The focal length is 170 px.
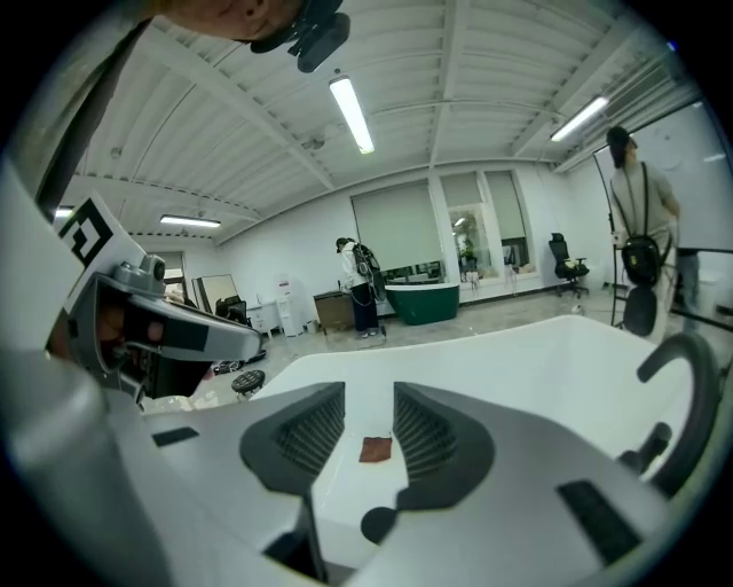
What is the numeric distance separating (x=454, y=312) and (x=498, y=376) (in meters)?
1.96

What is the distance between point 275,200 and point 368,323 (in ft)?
10.01

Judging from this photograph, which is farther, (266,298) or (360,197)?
(266,298)

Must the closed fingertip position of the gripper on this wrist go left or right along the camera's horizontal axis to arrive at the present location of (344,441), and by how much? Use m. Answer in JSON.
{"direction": "left", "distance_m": 0.114}

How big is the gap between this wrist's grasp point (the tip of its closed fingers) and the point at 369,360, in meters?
0.67

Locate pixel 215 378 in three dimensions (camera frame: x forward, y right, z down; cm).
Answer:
(176.9, -208.6, 112.7)

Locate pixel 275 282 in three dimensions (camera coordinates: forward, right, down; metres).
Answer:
(3.284, -1.909, -0.283)

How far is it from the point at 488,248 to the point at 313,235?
3422 millimetres

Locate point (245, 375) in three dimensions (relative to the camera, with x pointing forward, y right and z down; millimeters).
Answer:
(1339, -1153, 742)

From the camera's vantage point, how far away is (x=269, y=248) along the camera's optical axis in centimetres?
349.9

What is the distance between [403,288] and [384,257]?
0.93 m

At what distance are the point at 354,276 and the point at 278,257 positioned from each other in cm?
216.6

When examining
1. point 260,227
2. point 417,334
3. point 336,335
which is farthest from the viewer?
point 260,227

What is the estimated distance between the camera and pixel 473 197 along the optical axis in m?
2.69

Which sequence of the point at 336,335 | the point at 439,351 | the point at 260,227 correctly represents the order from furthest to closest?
the point at 260,227 > the point at 336,335 > the point at 439,351

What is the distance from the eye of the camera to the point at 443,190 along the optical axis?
2.76 metres

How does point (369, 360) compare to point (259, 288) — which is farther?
point (259, 288)

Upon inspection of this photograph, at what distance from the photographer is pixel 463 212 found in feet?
9.14

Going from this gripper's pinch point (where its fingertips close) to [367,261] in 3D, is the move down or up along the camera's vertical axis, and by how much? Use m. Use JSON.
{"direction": "up", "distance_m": 0.530}

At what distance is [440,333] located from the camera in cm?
213.2

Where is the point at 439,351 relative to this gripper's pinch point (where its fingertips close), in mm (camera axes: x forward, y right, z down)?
(560, 298, 174)

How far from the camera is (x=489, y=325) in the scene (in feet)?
6.51

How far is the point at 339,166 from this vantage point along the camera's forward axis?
8.201ft

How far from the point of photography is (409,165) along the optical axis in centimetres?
255.4

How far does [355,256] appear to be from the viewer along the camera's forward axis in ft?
7.76

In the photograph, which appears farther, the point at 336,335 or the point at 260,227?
the point at 260,227

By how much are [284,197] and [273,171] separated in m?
0.92
